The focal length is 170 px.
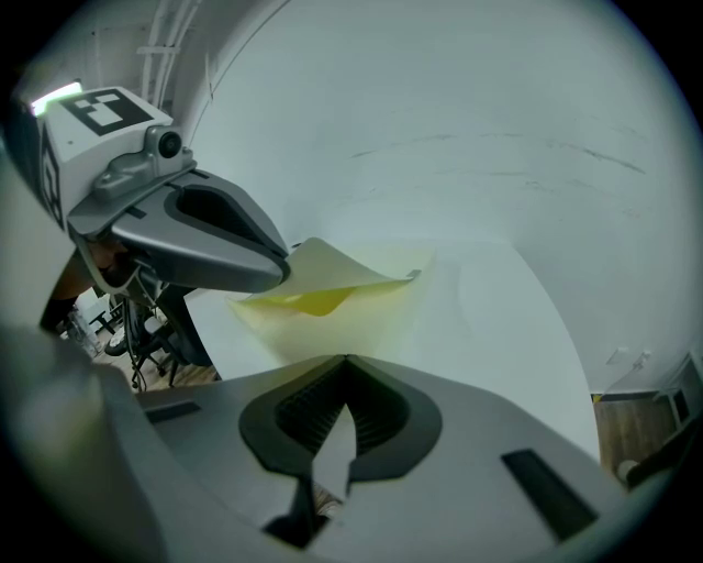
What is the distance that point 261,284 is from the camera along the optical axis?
8.4cm

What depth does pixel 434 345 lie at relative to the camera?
7.16 inches

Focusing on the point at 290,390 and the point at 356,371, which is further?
the point at 356,371

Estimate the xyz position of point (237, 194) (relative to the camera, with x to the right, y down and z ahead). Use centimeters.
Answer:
(-8.6, -6.5, 10.4)

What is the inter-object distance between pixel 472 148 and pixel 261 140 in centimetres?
97.8

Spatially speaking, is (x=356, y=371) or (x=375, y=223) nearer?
(x=356, y=371)

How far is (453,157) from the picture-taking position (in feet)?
1.20

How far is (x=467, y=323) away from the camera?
0.20 metres

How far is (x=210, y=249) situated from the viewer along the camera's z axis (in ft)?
0.20

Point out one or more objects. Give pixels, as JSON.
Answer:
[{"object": "folder", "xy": [319, 301]}]

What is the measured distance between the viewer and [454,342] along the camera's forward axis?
178 millimetres

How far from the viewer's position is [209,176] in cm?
9.6

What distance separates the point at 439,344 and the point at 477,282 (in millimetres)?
171

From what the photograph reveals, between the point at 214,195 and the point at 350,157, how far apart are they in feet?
1.91

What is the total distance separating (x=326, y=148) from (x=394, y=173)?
0.30m

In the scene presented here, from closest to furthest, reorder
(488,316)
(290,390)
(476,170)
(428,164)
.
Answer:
1. (290,390)
2. (488,316)
3. (476,170)
4. (428,164)

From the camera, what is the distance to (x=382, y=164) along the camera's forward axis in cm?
48.2

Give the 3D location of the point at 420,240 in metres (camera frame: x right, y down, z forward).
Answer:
(0.232, -0.129, 0.525)
